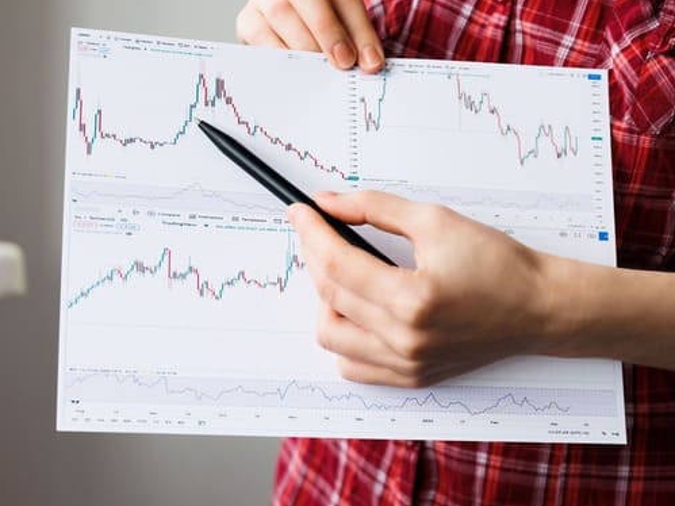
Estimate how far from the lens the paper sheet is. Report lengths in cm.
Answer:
74.2 cm
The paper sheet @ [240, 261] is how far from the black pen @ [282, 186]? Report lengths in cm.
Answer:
4.7 cm
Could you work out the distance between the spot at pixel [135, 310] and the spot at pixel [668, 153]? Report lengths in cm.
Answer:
30.1 cm
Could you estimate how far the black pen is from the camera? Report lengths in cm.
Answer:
72.9 cm
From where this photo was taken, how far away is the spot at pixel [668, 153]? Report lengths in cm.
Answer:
78.0 cm
